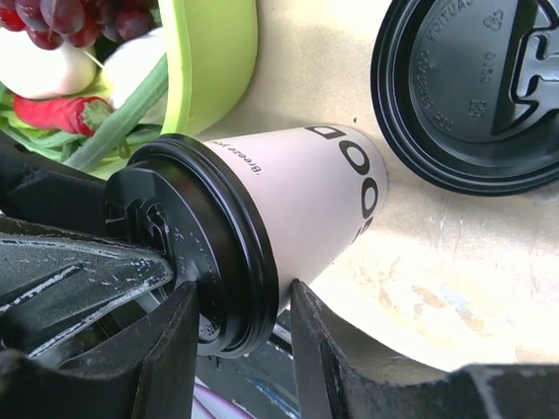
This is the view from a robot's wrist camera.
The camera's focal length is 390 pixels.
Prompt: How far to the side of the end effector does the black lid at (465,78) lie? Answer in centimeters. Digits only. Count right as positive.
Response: 8.7

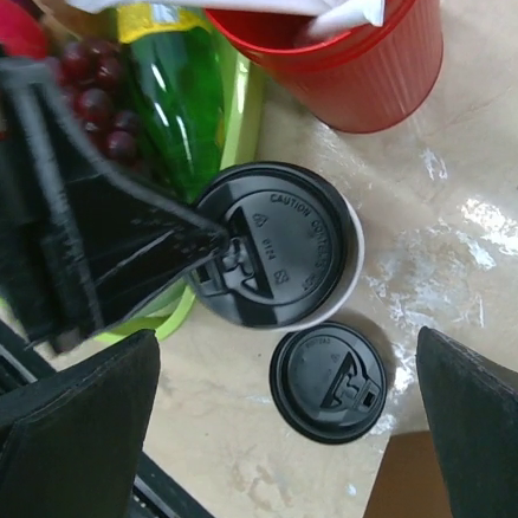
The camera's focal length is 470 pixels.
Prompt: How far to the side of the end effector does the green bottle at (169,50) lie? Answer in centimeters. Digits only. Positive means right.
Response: -8.2

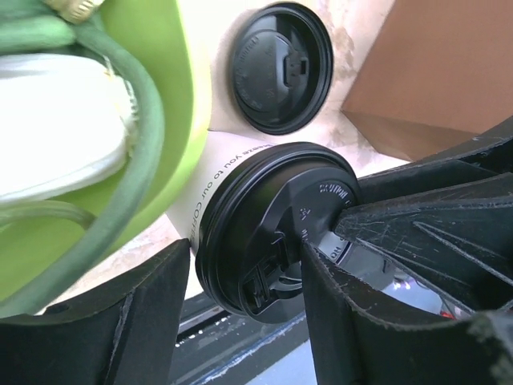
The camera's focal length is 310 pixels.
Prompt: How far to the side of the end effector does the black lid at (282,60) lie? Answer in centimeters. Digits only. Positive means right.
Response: 2.5

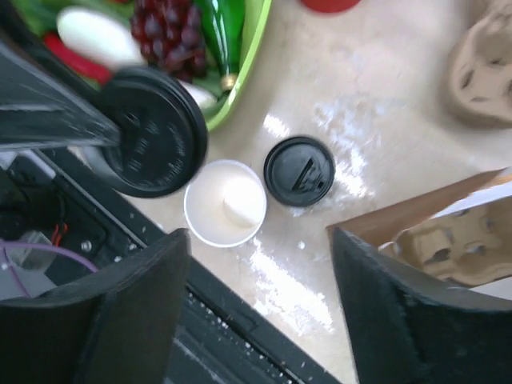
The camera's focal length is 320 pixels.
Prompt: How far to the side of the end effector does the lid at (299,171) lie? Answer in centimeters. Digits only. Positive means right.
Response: 5.0

